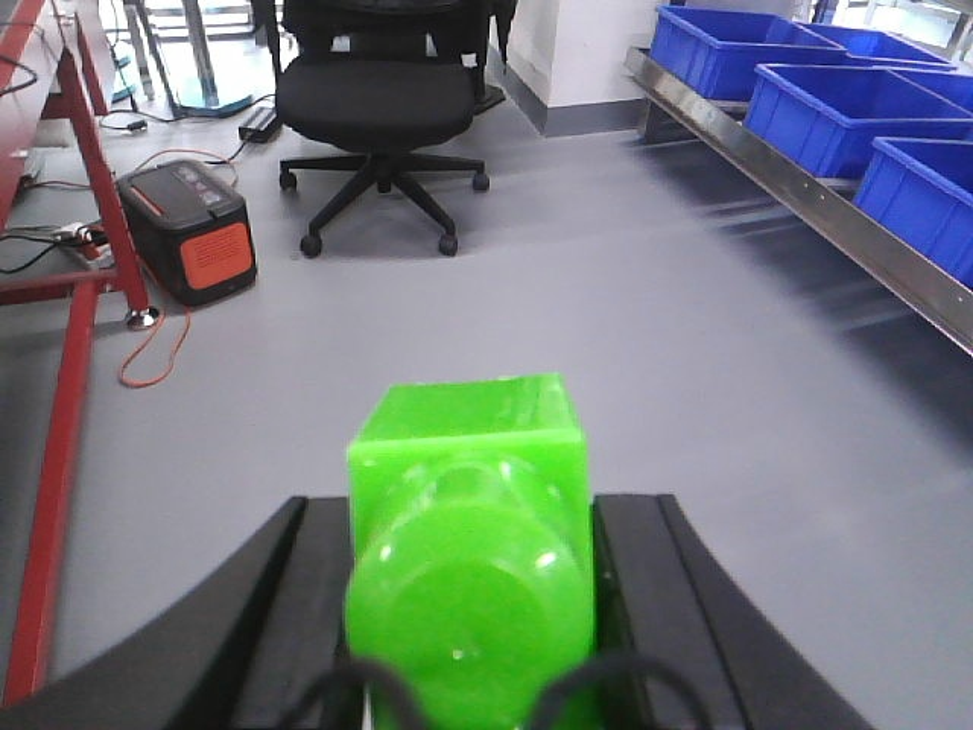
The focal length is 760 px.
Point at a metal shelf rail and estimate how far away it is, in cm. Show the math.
Position in the image: (792, 174)
Opposite edges: (793, 212), (820, 179)
Size in pixels = sqrt((820 - 793)**2 + (212 - 179)**2) = 43 px
True size ~ 10.0 cm
Depth = focal length * true size / size in pixels = 760 * 10.0 / 43 = 176.7 cm
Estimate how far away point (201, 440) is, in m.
1.578
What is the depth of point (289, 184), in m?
2.388
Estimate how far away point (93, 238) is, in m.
2.046
